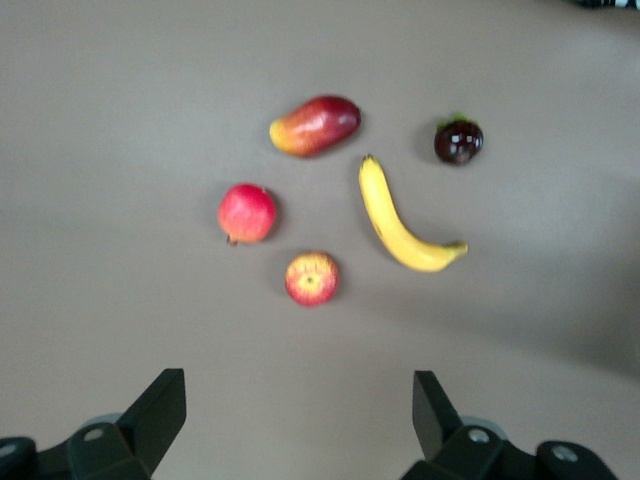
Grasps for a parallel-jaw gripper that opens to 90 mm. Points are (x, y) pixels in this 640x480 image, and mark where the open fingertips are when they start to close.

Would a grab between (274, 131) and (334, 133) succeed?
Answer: No

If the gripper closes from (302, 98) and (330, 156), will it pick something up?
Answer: Yes

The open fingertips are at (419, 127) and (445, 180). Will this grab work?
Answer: No

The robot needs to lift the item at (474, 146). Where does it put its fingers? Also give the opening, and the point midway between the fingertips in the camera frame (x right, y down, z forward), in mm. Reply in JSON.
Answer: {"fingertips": [[443, 115], [467, 170]], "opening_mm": 79, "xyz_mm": [177, -135, 516]}

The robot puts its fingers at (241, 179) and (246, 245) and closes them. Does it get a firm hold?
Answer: Yes

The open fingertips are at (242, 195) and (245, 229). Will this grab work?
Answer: No

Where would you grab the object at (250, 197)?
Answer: [[241, 180], [256, 245]]

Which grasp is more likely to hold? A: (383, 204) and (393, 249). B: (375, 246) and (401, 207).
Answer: B

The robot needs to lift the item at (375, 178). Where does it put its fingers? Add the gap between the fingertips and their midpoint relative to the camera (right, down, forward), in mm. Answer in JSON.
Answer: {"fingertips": [[376, 247], [406, 215]], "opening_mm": 61, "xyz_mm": [96, -18, 549]}

